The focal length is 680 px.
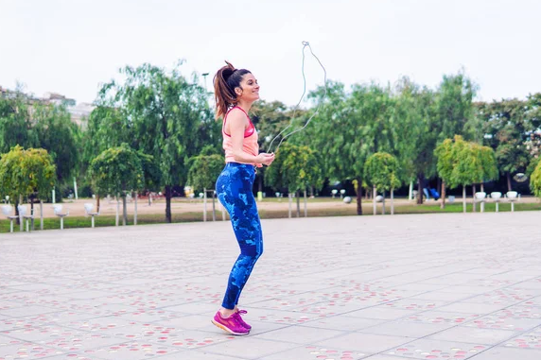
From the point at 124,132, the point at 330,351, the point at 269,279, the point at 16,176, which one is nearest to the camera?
the point at 330,351

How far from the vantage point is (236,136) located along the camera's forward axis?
200 inches

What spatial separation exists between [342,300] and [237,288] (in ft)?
6.29

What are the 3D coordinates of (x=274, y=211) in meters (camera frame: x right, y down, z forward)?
(0.23, 1.70, 37.10)

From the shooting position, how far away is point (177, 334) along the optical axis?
5.21m

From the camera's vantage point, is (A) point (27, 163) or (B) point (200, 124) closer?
(A) point (27, 163)

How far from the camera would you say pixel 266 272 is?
9.37m

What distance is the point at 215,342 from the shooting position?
4884mm

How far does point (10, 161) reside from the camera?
21908 millimetres

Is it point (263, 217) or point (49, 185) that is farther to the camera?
point (263, 217)

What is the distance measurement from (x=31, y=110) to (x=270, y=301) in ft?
79.4

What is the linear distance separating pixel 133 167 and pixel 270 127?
31.5m

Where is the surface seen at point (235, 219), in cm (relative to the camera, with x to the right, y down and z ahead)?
(-27, 30, 511)

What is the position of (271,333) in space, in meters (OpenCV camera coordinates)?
(0.01, 1.17, 5.19)

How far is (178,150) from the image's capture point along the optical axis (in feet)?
92.9

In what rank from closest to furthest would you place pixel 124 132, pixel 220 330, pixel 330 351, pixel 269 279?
pixel 330 351 → pixel 220 330 → pixel 269 279 → pixel 124 132

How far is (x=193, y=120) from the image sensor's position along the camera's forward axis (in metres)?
28.9

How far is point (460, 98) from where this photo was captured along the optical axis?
39180mm

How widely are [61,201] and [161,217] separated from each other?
2610 centimetres

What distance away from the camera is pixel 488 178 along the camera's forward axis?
3658 cm

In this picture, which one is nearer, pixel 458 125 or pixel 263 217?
pixel 263 217

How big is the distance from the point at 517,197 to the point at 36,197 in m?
40.5

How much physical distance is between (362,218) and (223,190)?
2342 cm
